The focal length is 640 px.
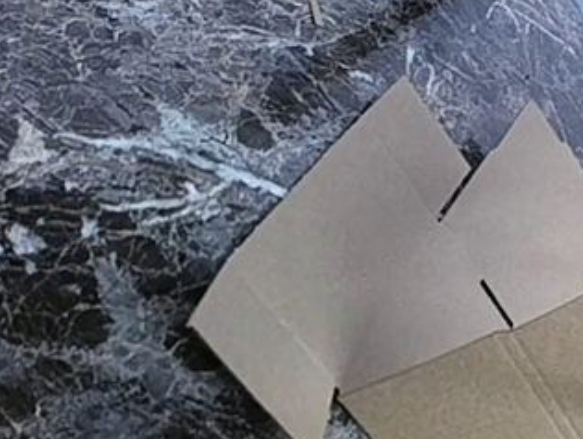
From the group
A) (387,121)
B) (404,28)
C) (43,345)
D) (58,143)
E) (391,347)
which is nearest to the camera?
(43,345)

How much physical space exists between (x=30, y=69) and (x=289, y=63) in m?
0.11

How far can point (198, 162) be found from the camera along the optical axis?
8.19 inches

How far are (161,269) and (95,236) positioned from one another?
0.074 feet

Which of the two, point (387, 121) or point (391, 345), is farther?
point (387, 121)

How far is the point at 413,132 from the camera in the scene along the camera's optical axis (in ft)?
0.97

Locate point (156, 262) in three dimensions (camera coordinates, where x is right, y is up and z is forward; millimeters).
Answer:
(-40, -12, 184)

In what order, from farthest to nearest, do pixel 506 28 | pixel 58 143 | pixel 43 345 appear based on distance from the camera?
pixel 506 28 → pixel 58 143 → pixel 43 345

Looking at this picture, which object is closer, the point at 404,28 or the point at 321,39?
the point at 321,39

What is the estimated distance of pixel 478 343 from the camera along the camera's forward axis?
7.22 inches

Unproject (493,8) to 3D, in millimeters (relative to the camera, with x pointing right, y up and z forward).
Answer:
(147, 154, 431)

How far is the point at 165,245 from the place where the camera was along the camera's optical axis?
0.619ft

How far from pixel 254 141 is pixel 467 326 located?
0.12m

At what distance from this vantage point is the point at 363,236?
0.801 ft

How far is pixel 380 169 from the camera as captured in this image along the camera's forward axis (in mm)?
267

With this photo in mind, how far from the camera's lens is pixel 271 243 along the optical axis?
21.4 cm

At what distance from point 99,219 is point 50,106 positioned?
38mm

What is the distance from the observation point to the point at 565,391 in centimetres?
17.9

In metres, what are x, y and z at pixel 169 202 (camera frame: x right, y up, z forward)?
(-0.038, 0.005, 0.195)

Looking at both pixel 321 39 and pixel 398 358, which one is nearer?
pixel 398 358

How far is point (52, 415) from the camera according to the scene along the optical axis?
0.15 meters

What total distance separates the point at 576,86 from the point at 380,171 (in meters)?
0.32

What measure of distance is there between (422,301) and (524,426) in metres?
0.07
